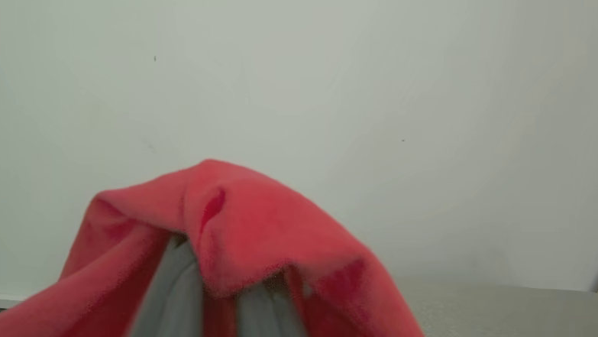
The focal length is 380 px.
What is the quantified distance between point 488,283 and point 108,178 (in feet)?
3.377

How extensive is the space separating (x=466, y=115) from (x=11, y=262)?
3.311 ft

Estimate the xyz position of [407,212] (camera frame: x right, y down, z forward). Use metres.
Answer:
(0.248, 0.102, 0.937)

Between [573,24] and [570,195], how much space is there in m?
0.451

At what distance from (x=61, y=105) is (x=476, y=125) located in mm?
873

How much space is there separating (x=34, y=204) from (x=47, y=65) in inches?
10.33

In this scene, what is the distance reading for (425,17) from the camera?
0.790 meters

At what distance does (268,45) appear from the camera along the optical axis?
2.280 ft

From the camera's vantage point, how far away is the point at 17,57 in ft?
1.773

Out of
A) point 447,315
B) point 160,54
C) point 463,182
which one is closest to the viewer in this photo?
point 447,315

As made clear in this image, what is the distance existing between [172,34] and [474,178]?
766 millimetres

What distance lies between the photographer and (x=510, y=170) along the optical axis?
1.001 m

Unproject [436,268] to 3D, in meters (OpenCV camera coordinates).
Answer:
(0.345, 0.257, 1.033)

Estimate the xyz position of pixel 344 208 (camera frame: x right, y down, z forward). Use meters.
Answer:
(0.096, 0.089, 0.871)

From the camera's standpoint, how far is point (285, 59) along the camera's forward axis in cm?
71.5

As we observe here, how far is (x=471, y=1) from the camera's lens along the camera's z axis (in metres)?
0.812

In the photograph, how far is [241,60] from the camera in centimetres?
68.5

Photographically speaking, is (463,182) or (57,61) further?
(463,182)

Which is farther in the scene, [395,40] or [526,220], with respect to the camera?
[526,220]

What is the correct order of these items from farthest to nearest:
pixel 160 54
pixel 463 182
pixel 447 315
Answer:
pixel 463 182, pixel 160 54, pixel 447 315

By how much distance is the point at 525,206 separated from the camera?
1.065m

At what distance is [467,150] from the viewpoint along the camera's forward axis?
934 mm

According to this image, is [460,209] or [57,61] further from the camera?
[460,209]
